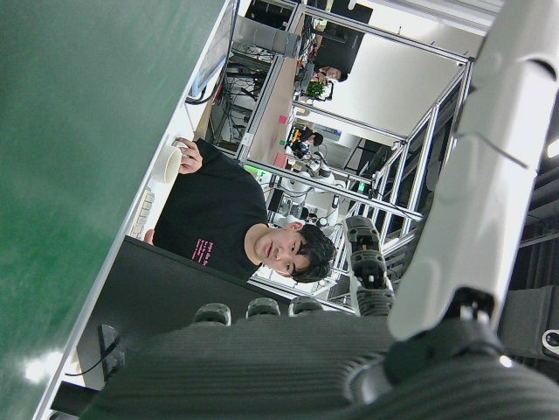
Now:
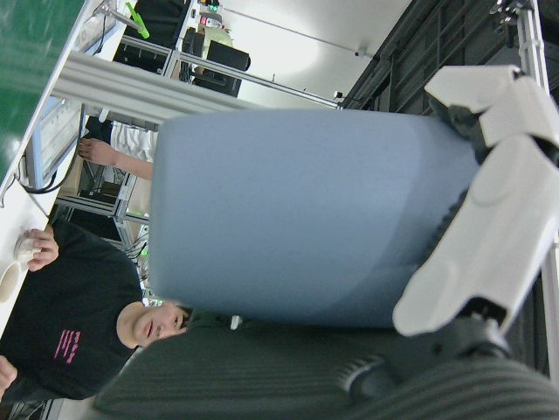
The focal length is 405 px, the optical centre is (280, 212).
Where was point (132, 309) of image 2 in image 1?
[257, 229]
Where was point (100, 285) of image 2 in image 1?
[231, 203]
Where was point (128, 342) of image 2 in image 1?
[253, 258]
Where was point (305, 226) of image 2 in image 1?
out of view
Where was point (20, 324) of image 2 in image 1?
[164, 228]
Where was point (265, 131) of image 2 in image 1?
out of view
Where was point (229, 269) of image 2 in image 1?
out of view
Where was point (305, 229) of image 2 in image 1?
out of view
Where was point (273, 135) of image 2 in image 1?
out of view
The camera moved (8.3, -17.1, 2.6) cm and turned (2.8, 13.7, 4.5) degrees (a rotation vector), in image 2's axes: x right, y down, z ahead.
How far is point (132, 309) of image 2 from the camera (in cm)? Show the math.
Same point in image 1: (257, 229)
Lens distortion: small
With the camera's turn undone = (257, 229) rotated by (-2.8, -13.7, -4.5) degrees = (159, 256)
Shift in y = 256 - 309 = -53 px
Pixels from centre = 256 - 212 = 44 px
Depth = (focal length * move down - pixels from centre * move ahead) / shift = (405 * (-17.1) - 44 * 2.6) / (-53) = (-6925.5 - 114.4) / (-53) = -7039.9 / (-53) = 132.8 cm
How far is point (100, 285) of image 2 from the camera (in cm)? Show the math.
Same point in image 1: (231, 203)
Lens distortion: small
With the camera's turn undone = (231, 203) rotated by (-2.8, -13.7, -4.5) degrees = (128, 231)
Shift in y = 231 - 285 = -54 px
Pixels from centre = 231 - 212 = 19 px
Depth = (focal length * move down - pixels from centre * move ahead) / shift = (405 * (-17.1) - 19 * 2.6) / (-54) = (-6925.5 - 49.4) / (-54) = -6974.9 / (-54) = 129.2 cm
